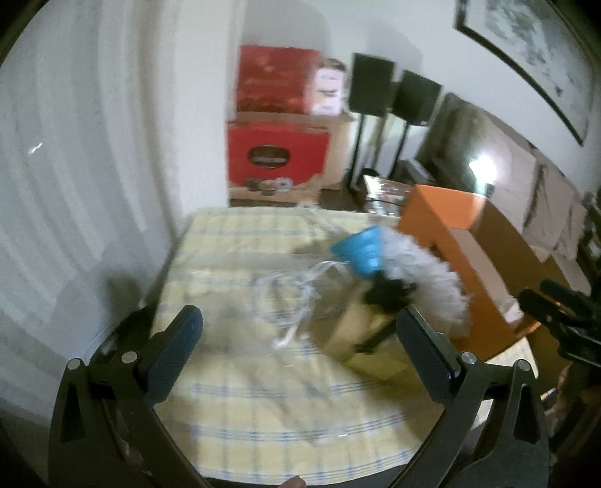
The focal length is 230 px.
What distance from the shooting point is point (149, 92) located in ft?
0.700

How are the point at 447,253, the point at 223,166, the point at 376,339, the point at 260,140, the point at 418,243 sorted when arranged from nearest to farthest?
the point at 376,339, the point at 447,253, the point at 418,243, the point at 223,166, the point at 260,140

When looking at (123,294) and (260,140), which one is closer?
(123,294)

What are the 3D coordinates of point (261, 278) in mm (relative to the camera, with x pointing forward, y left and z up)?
(296, 48, -47)

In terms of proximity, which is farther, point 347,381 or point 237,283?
point 237,283

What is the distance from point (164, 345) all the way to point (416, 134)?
1.273 metres

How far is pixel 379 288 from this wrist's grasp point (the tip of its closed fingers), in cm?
10.7

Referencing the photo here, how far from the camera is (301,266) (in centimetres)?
31.8

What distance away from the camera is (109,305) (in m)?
0.333

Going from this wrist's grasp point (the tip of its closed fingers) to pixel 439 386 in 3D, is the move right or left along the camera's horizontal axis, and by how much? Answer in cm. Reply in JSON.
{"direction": "right", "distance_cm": 5.0}

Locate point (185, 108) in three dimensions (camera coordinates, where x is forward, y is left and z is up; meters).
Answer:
(0.284, 0.175, 0.208)

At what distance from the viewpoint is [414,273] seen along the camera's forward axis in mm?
249

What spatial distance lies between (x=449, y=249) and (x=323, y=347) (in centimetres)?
20.8

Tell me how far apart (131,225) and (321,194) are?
599 millimetres

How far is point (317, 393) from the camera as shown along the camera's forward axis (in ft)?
0.648

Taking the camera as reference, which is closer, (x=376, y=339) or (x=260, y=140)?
(x=376, y=339)

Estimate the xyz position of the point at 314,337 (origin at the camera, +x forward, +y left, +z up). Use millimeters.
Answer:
(244, -18, -106)

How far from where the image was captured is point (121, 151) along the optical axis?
0.239m

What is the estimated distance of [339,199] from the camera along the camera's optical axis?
0.770 metres

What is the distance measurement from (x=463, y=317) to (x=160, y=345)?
290 millimetres

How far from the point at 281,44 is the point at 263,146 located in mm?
589

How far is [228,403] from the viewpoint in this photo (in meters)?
0.181

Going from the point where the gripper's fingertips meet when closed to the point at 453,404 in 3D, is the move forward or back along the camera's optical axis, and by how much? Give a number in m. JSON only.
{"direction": "back", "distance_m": 0.088}

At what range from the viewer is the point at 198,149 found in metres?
0.385

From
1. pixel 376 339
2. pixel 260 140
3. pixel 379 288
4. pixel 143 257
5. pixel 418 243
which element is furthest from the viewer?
pixel 260 140

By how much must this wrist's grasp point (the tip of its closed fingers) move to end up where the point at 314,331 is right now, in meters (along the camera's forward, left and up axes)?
(0.120, -0.018, -0.066)

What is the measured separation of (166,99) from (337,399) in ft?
1.357
